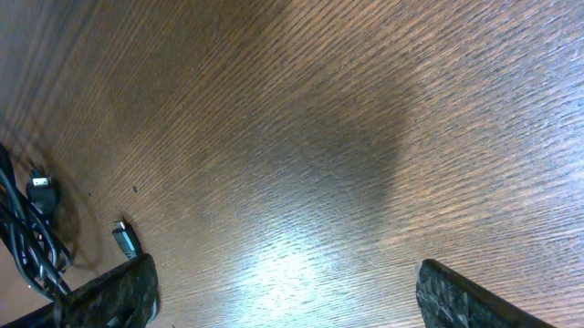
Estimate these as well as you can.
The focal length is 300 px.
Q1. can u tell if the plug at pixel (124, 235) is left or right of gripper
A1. Left.

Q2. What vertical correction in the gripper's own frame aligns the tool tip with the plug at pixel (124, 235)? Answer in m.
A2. Down 0.076 metres.

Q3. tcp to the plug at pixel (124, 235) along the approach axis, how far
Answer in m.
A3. Roughly 0.113 metres.

